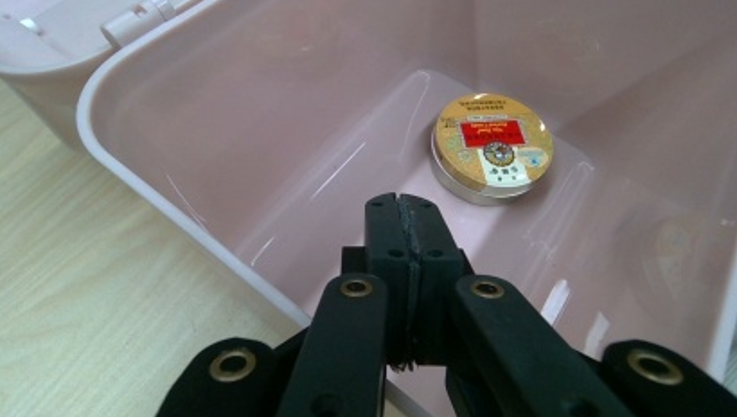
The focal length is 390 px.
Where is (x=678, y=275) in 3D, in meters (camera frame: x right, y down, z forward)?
(0.177, 0.039, 0.223)

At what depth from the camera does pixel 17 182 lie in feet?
0.736

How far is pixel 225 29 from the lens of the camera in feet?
0.422

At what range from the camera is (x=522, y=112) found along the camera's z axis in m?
0.241

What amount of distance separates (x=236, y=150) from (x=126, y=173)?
0.084 metres

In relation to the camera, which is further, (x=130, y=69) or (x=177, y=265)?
(x=177, y=265)

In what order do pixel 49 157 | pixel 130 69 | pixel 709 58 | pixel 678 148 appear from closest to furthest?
pixel 130 69
pixel 709 58
pixel 678 148
pixel 49 157

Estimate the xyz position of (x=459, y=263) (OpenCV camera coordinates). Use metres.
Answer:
(0.019, 0.012, 0.083)

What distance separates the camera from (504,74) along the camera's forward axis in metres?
0.254

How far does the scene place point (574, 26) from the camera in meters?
0.207

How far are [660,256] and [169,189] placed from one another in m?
0.262

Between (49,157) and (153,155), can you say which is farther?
(49,157)

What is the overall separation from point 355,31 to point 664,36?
149mm

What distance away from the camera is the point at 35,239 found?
8.23 inches

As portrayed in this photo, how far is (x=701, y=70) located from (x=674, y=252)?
10.4 centimetres

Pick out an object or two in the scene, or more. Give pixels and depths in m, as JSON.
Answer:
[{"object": "red label", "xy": [489, 132], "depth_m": 0.232}]

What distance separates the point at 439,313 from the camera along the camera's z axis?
0.082m

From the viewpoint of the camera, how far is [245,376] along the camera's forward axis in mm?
56
